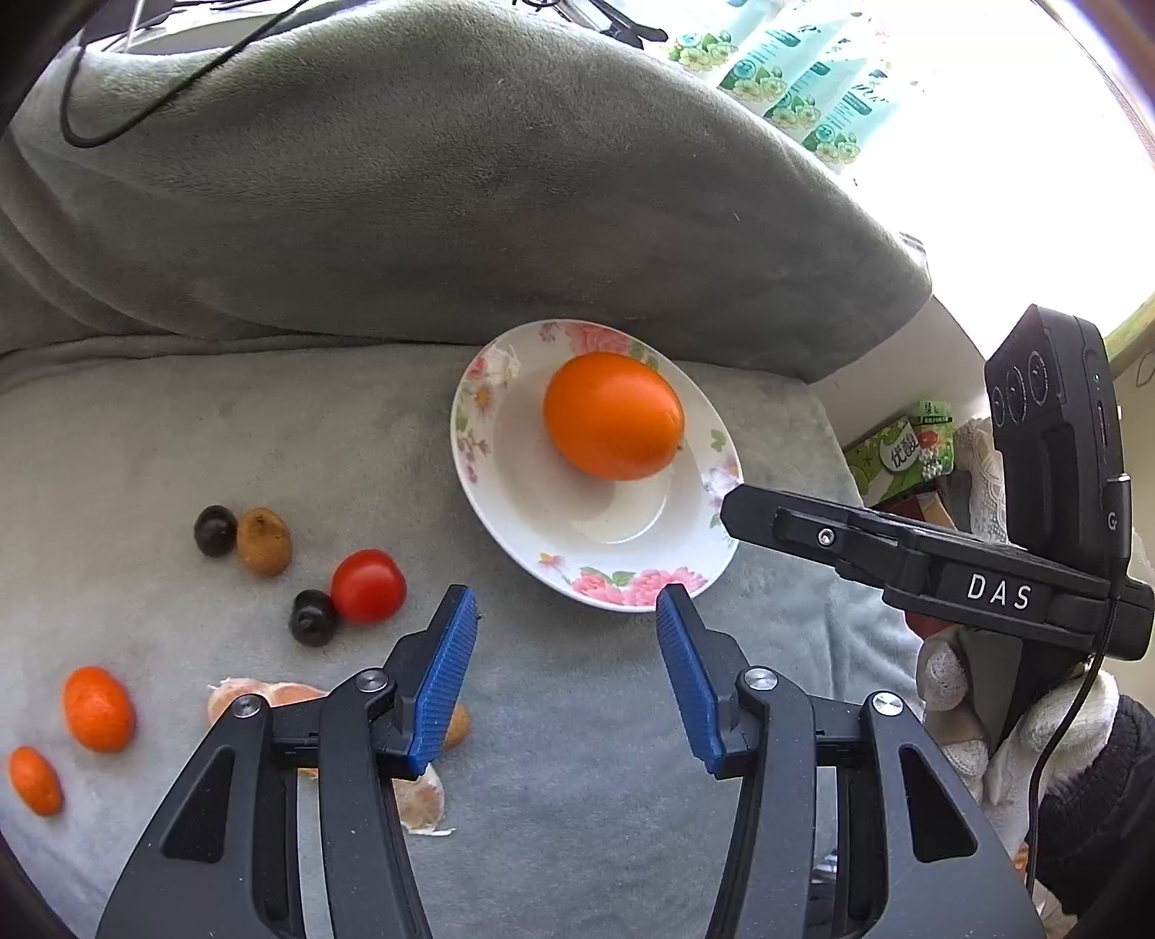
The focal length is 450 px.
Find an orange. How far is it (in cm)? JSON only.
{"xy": [615, 419], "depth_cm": 20.5}
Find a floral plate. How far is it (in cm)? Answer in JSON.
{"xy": [607, 546], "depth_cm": 23.4}
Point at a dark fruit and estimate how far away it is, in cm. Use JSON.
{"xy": [214, 529], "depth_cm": 14.7}
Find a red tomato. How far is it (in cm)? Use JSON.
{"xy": [367, 588], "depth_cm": 16.2}
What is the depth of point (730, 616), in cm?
25.4
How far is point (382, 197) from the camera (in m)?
0.143
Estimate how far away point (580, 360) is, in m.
0.217
